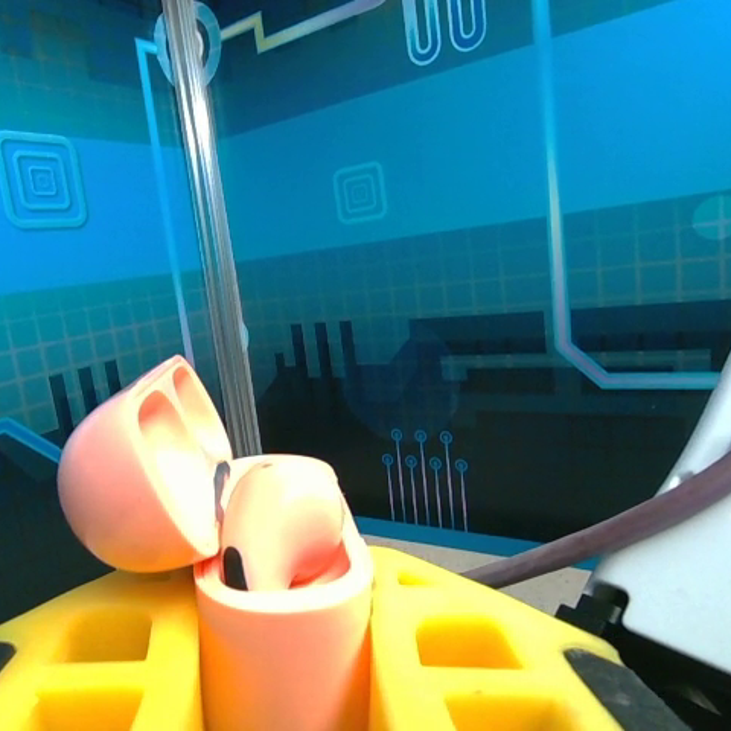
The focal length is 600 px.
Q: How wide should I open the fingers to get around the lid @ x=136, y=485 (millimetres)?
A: 20 millimetres
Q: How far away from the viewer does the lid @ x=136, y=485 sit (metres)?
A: 0.060 metres
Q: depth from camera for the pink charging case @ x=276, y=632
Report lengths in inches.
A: 2.5 inches
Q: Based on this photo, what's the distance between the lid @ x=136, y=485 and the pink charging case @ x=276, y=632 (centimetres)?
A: 2.2 centimetres
